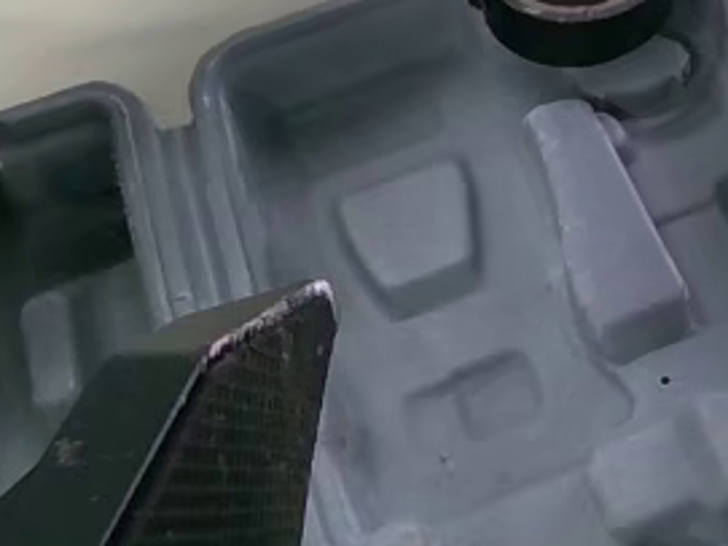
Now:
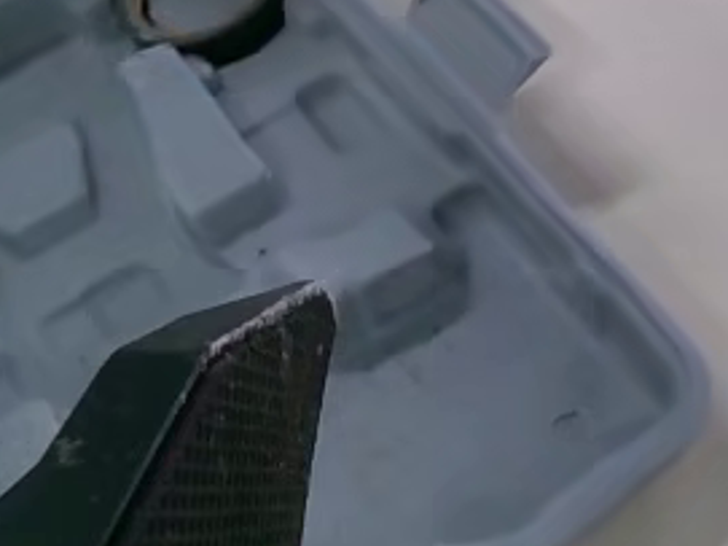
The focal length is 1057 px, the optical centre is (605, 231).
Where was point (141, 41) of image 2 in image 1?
[543, 79]
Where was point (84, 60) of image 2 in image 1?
[477, 88]
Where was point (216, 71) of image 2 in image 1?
[629, 137]
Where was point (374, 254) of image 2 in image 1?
out of view
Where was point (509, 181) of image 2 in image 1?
out of view
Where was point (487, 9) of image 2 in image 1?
out of view
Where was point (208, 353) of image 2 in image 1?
on the gripper
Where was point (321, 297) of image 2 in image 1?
on the gripper
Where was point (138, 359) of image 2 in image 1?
on the gripper
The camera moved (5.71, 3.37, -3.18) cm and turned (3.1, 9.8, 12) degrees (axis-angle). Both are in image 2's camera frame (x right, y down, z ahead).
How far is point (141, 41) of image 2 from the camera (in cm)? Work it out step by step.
Match in image 1: (543, 79)
Lens distortion: small
Corrected for the turn = (543, 79) rotated by (-3.1, -9.8, -12) degrees = (335, 169)
Disparity in x = 335 - 141 = 194 px
Pixels from centre = 335 - 605 = -270 px
Depth = (focal length × move right - pixels from centre × move ahead) / disparity = (1057 × 5.71 - (-270) × (-3.18)) / 194 = (6035.47 - 858.6) / 194 = 5176.87 / 194 = 26.7 cm
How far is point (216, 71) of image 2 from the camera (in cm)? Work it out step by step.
Match in image 1: (629, 137)
Lens distortion: small
Corrected for the turn = (629, 137) rotated by (-3.1, -9.8, -12) degrees = (434, 209)
Disparity in x = 434 - 216 = 218 px
Pixels from centre = 434 - 605 = -171 px
Depth = (focal length × move right - pixels from centre × move ahead) / disparity = (1057 × 5.71 - (-171) × (-3.18)) / 218 = (6035.47 - 543.78) / 218 = 5491.69 / 218 = 25.2 cm
